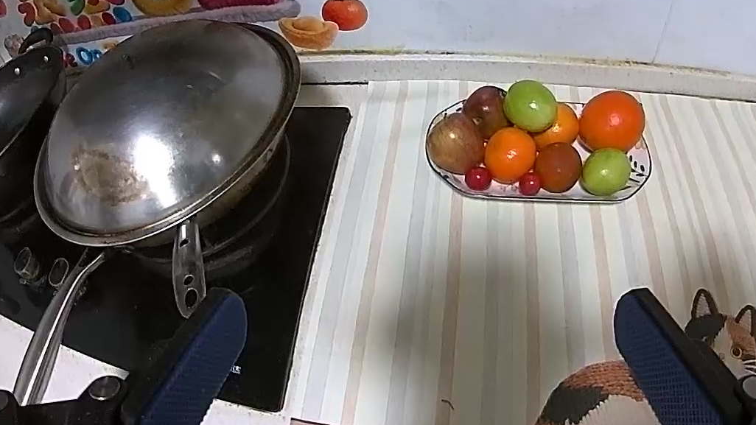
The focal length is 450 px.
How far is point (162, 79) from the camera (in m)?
0.368
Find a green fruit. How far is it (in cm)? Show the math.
Pixel: (530, 103)
Edge pixels: (506, 94), (556, 117)
Span in the image = sqrt((556 - 506)^2 + (117 - 94)^2) = 55 px
Physical span ≈ 6.1 cm
Distance from the camera = focal length * physical span / span in the image = 450 * 6.1 / 55 = 49.9 cm
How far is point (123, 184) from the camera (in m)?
0.312
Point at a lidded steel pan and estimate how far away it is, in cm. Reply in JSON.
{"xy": [166, 130], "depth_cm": 34.5}
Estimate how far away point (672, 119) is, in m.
0.586
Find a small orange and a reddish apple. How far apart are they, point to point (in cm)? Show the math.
Small orange: at (508, 154), depth ≈ 48.3 cm
Reddish apple: at (457, 142), depth ≈ 48.3 cm
Gap in the image plane ≈ 5.7 cm
Depth gap = 48.3 - 48.3 = 0.0 cm
Straight-line distance = sqrt(gap in the image plane^2 + depth gap^2) = sqrt(5.7^2 + 0.0^2) = 5.7 cm
